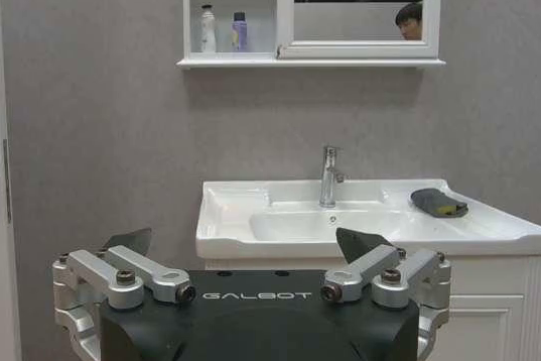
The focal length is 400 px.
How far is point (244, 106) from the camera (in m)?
1.30
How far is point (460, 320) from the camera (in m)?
0.89
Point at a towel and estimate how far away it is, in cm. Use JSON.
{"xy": [438, 202], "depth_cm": 113.4}
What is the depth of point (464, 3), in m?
1.26
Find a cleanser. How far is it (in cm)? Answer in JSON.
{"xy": [208, 30], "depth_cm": 120.8}
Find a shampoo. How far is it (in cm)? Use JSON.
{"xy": [241, 32], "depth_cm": 119.1}
